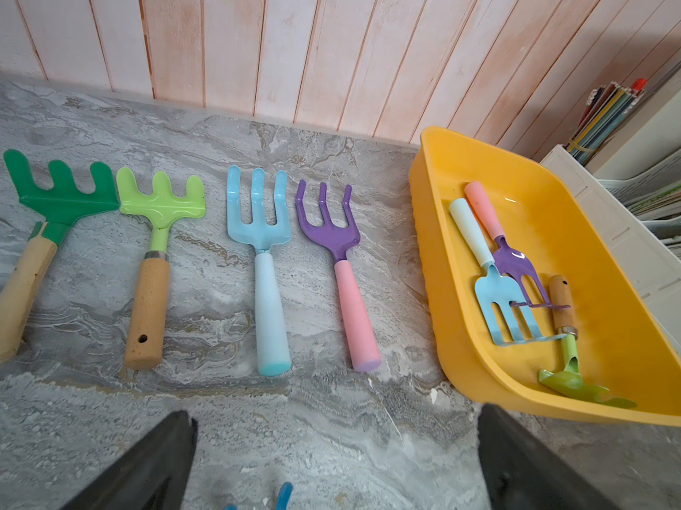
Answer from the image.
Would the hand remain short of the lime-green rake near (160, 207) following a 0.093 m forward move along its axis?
Yep.
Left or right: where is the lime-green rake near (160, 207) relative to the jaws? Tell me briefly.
My answer: left.
